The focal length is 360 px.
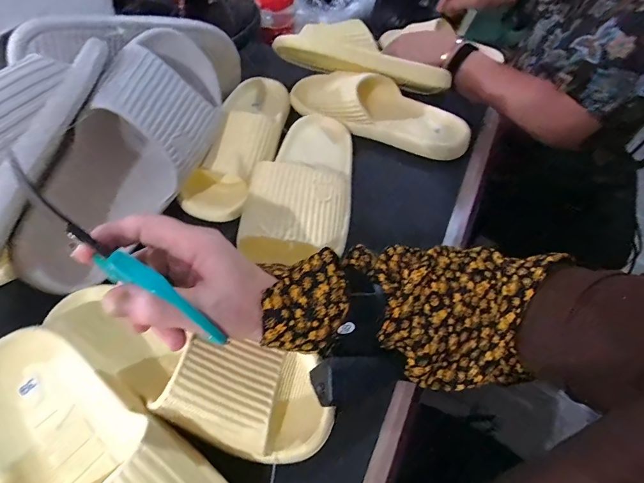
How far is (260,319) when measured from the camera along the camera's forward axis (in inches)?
9.05

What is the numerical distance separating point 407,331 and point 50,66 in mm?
338

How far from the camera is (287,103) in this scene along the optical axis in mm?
522

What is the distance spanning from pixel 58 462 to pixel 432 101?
54.5 cm

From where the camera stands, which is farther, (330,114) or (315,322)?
(330,114)

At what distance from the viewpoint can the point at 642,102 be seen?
1.626 feet

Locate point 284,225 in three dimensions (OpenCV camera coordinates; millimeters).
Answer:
(-35, -15, 345)

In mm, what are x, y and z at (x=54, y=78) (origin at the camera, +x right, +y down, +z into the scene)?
(-205, -125, 278)

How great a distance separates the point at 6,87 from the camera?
26.1cm

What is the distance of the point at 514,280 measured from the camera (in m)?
0.282

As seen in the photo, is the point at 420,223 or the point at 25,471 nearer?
the point at 25,471

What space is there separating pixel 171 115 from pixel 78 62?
77 millimetres

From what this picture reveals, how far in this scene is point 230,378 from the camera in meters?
0.257

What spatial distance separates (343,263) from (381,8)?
0.844 m

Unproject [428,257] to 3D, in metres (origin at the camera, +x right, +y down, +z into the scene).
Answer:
(0.086, 0.013, 0.294)

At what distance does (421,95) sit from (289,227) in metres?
0.306

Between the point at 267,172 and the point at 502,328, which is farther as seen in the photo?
the point at 267,172

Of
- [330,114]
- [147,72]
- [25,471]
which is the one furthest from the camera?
[330,114]

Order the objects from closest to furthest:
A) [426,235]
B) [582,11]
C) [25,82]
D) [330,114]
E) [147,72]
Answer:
[25,82] → [147,72] → [426,235] → [330,114] → [582,11]

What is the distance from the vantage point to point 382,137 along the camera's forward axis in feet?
1.550

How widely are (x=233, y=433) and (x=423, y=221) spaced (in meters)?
0.301

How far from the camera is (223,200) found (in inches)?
15.95

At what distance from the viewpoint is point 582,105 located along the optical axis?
1.648 ft
